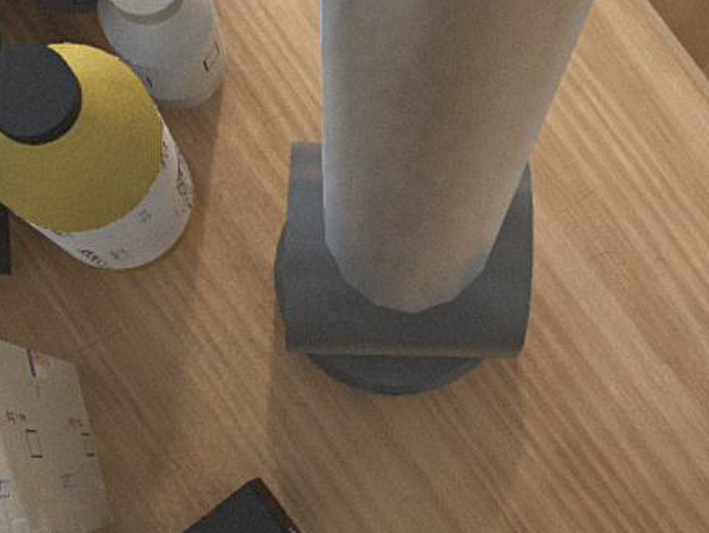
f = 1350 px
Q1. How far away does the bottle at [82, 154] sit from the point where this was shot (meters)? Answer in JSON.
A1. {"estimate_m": 0.449}

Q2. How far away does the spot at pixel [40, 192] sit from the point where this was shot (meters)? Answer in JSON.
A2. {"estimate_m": 0.459}

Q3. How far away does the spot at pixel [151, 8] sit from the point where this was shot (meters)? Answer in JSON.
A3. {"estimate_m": 0.508}

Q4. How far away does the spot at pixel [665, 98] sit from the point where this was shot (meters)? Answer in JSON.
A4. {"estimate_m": 0.621}

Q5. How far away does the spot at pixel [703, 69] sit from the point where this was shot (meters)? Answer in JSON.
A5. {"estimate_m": 1.372}

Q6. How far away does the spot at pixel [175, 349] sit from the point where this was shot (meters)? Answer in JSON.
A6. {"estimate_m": 0.603}

